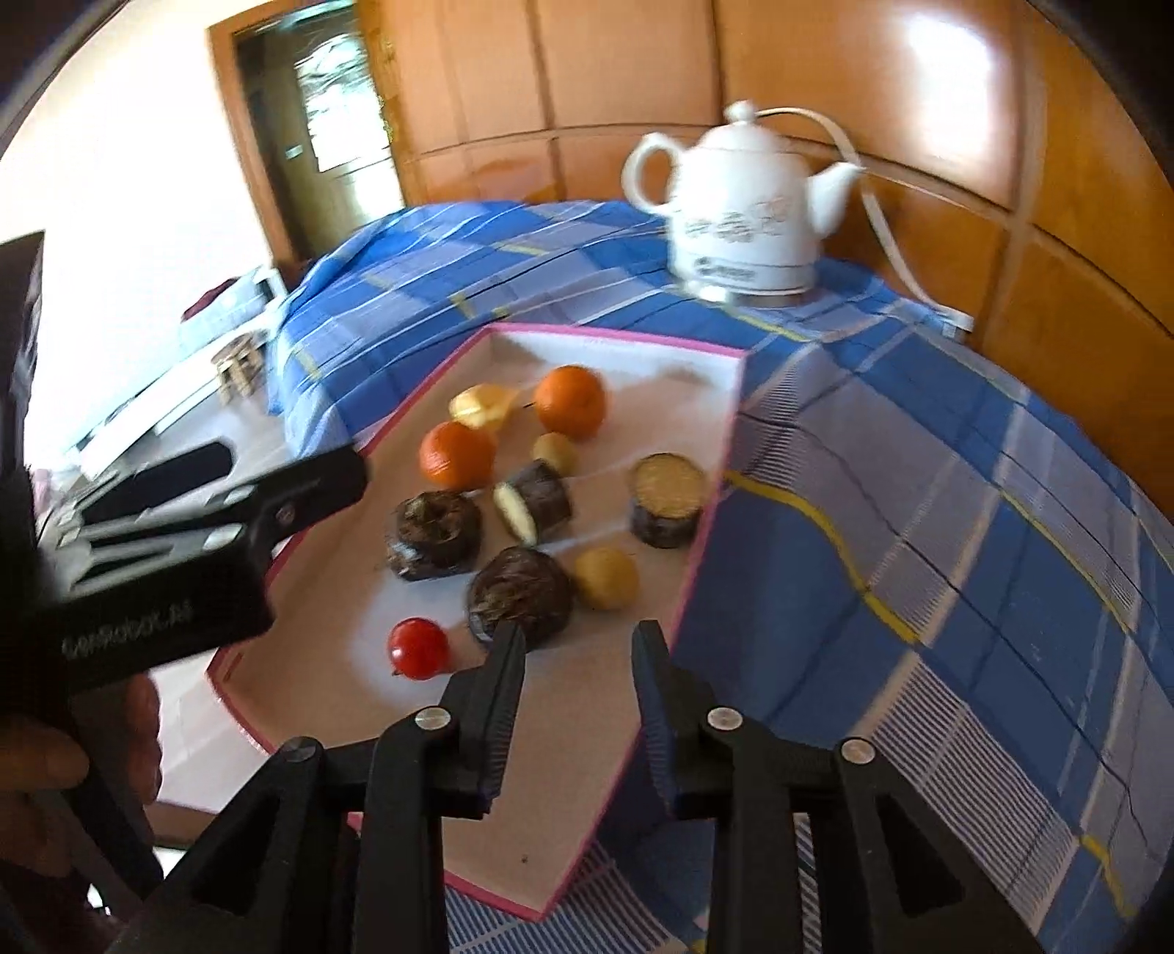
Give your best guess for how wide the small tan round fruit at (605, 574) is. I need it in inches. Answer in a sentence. The breadth of the small tan round fruit at (605, 574) is about 1.0 in.
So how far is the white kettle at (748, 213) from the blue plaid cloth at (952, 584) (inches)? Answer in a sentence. The distance of the white kettle at (748, 213) from the blue plaid cloth at (952, 584) is about 12.4 in.
